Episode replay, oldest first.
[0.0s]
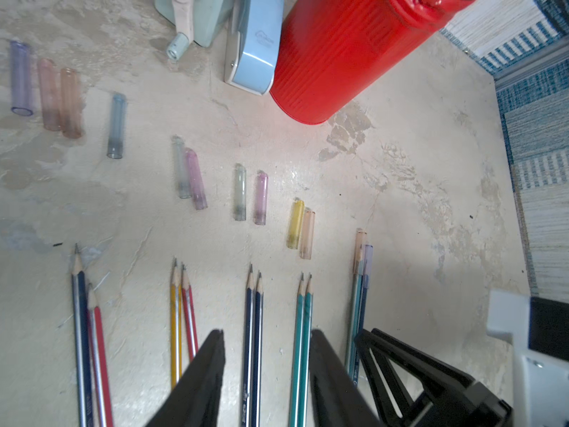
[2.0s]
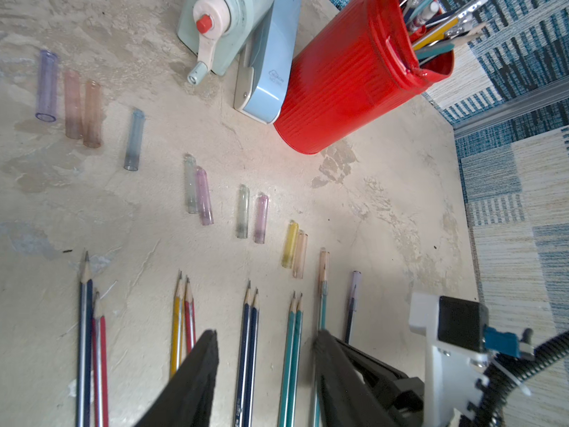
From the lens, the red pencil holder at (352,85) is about 21 centimeters away.
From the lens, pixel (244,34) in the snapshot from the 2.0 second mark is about 20 centimeters away.
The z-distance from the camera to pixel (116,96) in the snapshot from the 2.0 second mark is 19 centimeters.
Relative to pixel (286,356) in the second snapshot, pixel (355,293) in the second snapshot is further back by 8 centimeters.
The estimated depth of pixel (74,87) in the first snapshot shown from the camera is 17 centimeters.
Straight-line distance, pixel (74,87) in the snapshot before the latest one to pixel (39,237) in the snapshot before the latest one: 11 centimeters.
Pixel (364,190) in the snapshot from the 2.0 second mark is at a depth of 39 centimeters.
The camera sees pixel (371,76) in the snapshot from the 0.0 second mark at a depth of 21 centimeters.
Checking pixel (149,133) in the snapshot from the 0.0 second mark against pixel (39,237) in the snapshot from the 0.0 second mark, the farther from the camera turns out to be pixel (149,133) in the snapshot from the 0.0 second mark.
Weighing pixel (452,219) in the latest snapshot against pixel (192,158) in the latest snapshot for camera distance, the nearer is pixel (192,158) in the latest snapshot.
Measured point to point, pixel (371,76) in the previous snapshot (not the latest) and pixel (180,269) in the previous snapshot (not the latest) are 22 centimeters apart.
